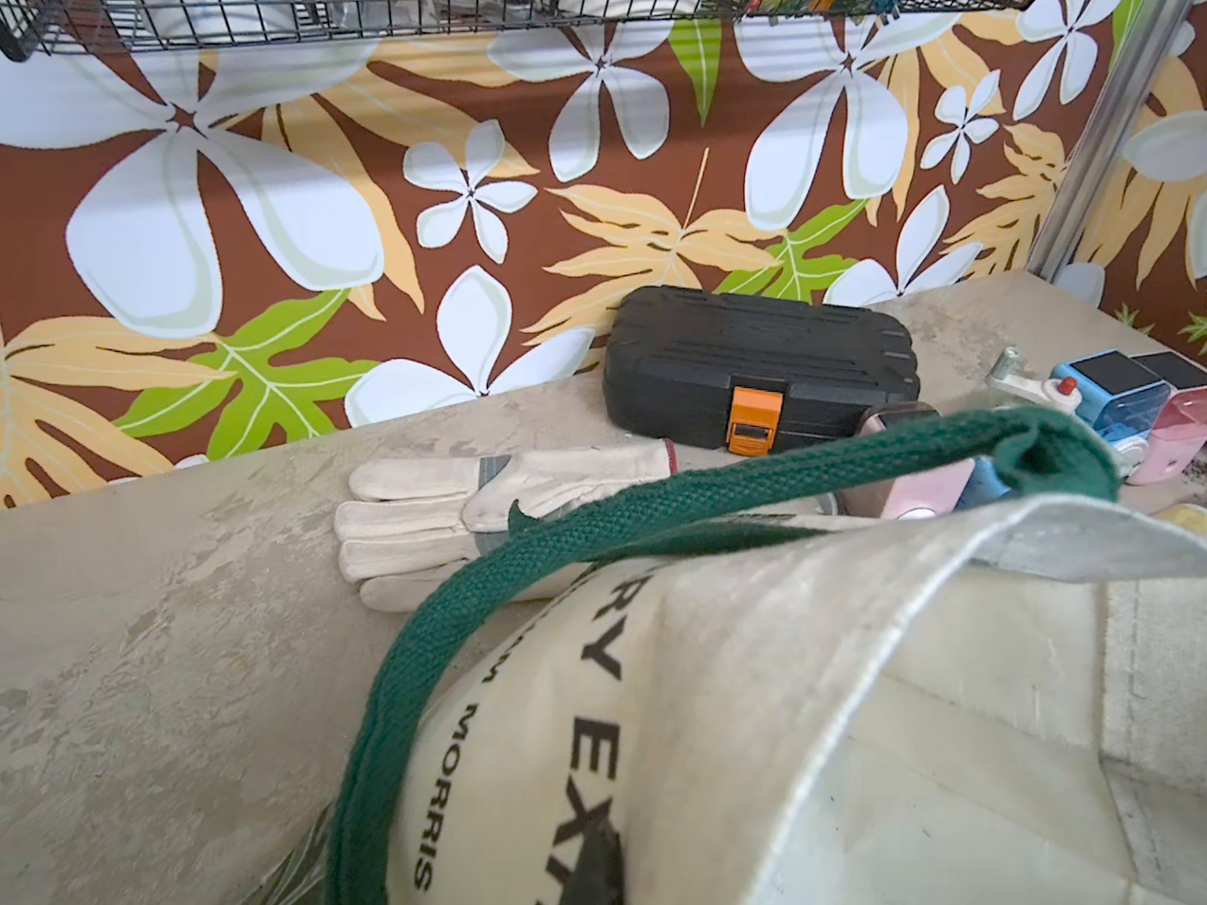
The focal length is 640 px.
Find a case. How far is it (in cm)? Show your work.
Pixel: (812, 365)
Edge pixels: (605, 358), (917, 393)
Apparent size = √((917 - 605)² + (393 - 358)²) = 314 px
Actual size ≈ 23.6 cm
Depth = focal length × actual size / apparent size = 640 × 23.6 / 314 = 48.1 cm
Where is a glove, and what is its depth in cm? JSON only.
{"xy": [426, 516], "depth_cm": 43.9}
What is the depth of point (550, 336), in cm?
57.4
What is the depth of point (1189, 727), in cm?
15.9
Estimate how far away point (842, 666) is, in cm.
7.3
